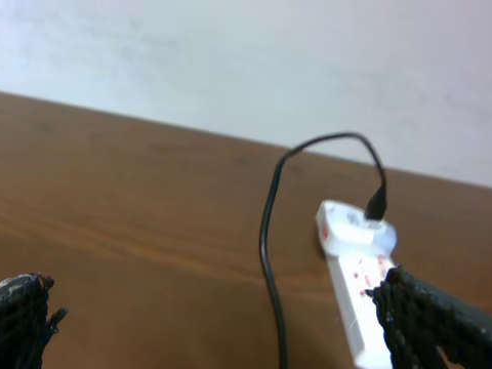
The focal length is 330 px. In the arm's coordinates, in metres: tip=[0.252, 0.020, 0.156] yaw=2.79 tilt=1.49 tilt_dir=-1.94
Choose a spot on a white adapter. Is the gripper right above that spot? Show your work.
White adapter: at (358, 240)
Spot straight below the gripper: below the picture
Error right in the picture ≈ 0.165 m
Error up in the picture ≈ 0.193 m
Picture right, in the arm's axes = (cos(yaw), sin(yaw)) = (cos(2.79), sin(2.79)) = (-0.939, 0.344)
Picture up, in the arm's axes = (-sin(yaw), cos(yaw)) = (-0.344, -0.939)
Move = error right × picture right + error up × picture up = 0.165 × (-0.939, 0.344) + 0.193 × (-0.344, -0.939) = (-0.221, -0.124) m
Target = tip + move = (0.252, 0.020) + (-0.221, -0.124) = (0.031, -0.104) m
Length of the move = √((-0.221)² + (-0.124)²) = 0.253 m
Lined up (within 0.02 m)? 0.253 ≥ 0.02, so no
